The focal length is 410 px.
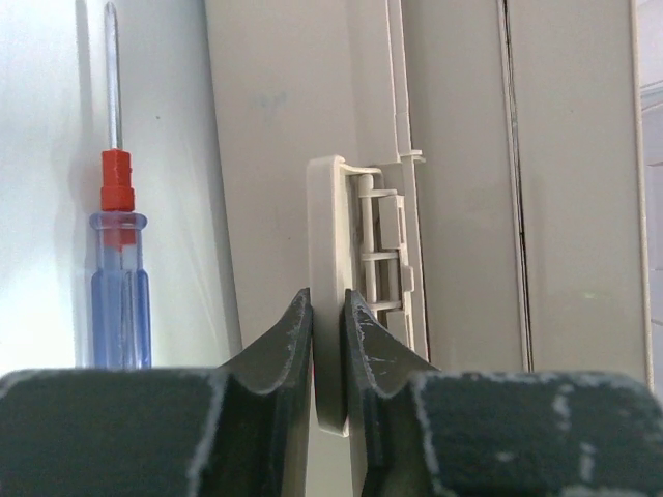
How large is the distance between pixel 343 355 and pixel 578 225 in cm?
11.9

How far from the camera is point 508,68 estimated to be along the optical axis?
176 millimetres

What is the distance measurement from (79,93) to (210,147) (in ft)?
0.23

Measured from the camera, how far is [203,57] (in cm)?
21.8

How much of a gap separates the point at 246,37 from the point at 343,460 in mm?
208

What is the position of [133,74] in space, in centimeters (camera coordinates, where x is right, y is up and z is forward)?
(-9.0, 7.9, 17.9)

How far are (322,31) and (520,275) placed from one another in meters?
0.14

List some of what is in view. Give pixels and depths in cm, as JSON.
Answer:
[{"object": "screwdriver", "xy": [119, 300], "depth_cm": 15.6}]

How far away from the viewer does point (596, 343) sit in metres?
0.17

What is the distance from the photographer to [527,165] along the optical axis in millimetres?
176

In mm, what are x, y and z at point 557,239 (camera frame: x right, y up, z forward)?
(97, 5, 175)

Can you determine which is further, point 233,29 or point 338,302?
point 233,29

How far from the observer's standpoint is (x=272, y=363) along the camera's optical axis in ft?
0.27

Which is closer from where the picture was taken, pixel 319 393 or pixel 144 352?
pixel 319 393

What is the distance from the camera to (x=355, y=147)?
0.17m

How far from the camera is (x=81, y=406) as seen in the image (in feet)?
0.11

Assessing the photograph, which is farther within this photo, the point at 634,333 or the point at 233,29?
the point at 233,29

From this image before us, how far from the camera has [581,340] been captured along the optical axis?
0.17 m
